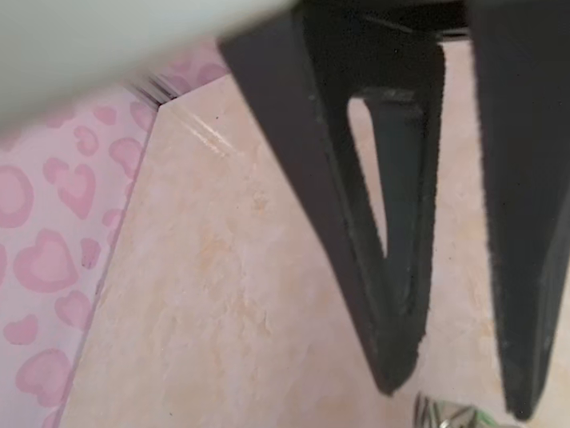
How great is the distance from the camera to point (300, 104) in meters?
0.10

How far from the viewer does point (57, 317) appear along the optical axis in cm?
74.2

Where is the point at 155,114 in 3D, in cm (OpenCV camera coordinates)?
(-19.6, -15.6, 92.8)

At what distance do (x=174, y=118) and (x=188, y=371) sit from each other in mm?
389

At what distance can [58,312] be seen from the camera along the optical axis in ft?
2.45

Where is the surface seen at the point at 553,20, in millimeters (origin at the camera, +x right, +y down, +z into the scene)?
(34, -23, 62)

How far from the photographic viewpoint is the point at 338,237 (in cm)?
10.3

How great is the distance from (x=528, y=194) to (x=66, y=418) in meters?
0.68

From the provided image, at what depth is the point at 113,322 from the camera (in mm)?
703

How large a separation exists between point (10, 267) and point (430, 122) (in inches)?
26.75

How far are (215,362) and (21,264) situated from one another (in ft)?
0.96

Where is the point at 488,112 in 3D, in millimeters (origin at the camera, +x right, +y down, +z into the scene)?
(30, -14, 73)

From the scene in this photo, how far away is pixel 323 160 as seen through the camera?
97 mm

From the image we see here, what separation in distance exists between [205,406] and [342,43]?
0.50 meters

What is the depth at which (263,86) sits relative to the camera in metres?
0.10

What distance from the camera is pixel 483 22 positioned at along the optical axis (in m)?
0.07

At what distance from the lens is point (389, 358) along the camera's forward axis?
11.4 centimetres
